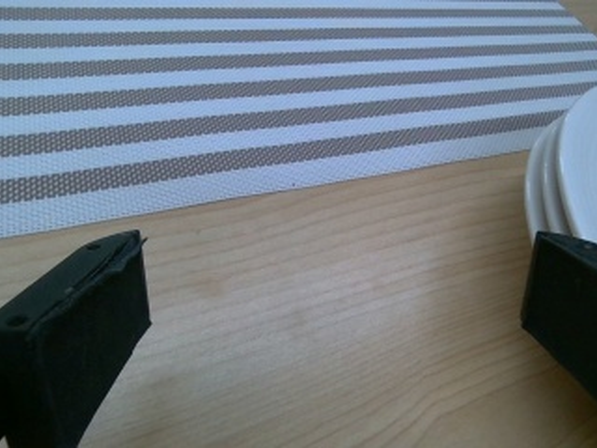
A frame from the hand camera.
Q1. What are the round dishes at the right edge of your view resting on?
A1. The wooden surface

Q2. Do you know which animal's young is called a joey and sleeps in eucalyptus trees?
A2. The koala

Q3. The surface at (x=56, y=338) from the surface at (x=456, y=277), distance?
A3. 0.15 m or so.

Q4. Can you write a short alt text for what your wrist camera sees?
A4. A robot gripper is open above a wooden surface with a striped mat and a stack of white dishes.

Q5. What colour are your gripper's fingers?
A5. Your gripper's fingers are black.

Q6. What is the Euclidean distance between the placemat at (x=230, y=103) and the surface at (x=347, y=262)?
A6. About 0.10 m, straight-line.

